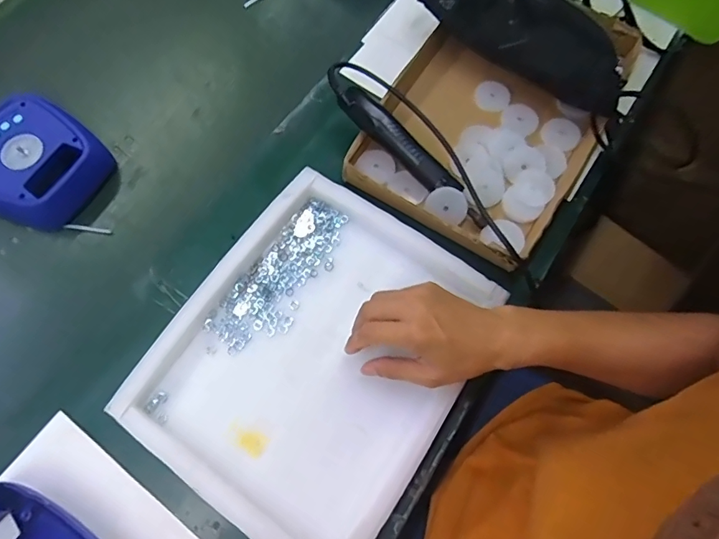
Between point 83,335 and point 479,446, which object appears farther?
point 479,446

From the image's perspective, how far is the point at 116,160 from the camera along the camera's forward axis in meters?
0.606

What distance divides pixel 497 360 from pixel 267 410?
24.3 centimetres

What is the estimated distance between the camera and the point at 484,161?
0.613m

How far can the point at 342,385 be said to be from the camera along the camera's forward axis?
1.623 ft

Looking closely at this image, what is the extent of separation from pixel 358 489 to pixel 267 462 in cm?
9.5

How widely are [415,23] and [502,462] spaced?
60.2 cm

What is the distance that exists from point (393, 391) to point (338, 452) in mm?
85

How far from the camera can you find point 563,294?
1069mm

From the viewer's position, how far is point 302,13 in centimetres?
73.8

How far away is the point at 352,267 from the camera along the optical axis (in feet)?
1.787

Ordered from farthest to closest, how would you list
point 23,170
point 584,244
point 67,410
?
1. point 584,244
2. point 23,170
3. point 67,410

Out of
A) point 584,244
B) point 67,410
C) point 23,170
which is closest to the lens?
point 67,410

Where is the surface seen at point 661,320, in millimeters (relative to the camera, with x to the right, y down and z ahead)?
(309, 52, 485)

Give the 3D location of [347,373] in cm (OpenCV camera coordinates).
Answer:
(-1.5, 11.4, 49.9)

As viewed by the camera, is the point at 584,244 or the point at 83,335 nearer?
the point at 83,335

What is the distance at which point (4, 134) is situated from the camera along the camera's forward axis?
562 mm

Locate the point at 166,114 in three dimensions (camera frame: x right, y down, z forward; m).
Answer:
(-0.282, -0.226, 0.643)

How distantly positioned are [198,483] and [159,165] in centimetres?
40.6

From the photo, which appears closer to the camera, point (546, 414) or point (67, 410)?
point (67, 410)

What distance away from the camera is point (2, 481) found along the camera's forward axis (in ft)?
1.393

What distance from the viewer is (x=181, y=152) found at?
61.4 cm

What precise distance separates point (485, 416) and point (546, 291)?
48.7 cm
